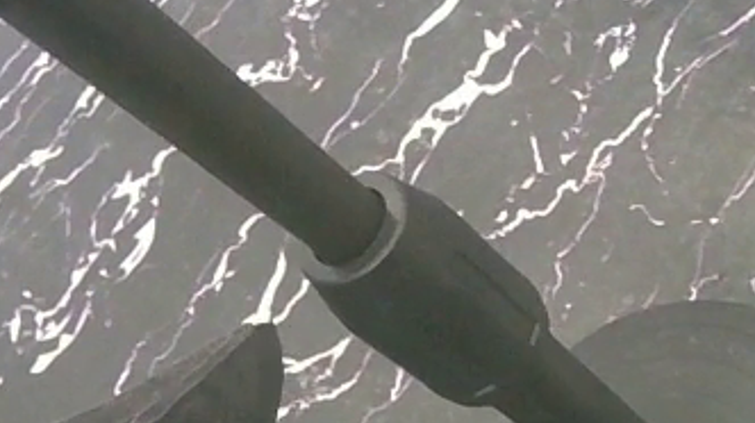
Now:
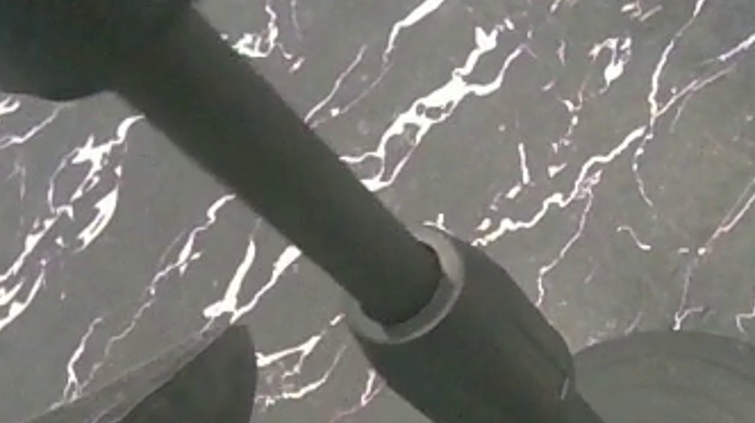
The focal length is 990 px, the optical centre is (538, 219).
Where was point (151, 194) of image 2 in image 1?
[186, 220]
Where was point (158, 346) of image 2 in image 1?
[197, 363]
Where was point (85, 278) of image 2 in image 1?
[128, 305]
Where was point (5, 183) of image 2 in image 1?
[52, 223]
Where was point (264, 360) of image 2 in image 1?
[297, 366]
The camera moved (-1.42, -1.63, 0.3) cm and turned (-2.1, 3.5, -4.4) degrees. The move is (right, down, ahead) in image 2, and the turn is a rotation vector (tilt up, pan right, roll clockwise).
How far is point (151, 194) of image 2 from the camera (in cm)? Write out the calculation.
Match in image 1: (186, 220)
Lens distortion: small
Without the rotation = (186, 220) rotated by (2.1, -3.5, 4.4) degrees = (118, 153)
Disparity in y = 153 - 194 = -41 px
Pixels from centre = 153 - 219 = -66 px
Depth = (focal length * move down - pixels from centre * move ahead) / disparity = (990 * (-1.63) - (-66) * 0.3) / (-41) = (-1613.7 - (-19.8)) / (-41) = -1593.9 / (-41) = 38.9 cm
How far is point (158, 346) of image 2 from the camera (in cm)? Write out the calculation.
Match in image 1: (197, 363)
Lens distortion: small
Without the rotation = (197, 363) rotated by (2.1, -3.5, 4.4) degrees = (121, 300)
Disparity in y = 300 - 346 = -46 px
Pixels from centre = 300 - 219 = 81 px
Depth = (focal length * move down - pixels from centre * move ahead) / disparity = (990 * (-1.63) - 81 * 0.3) / (-46) = (-1613.7 - 24.3) / (-46) = -1638 / (-46) = 35.6 cm
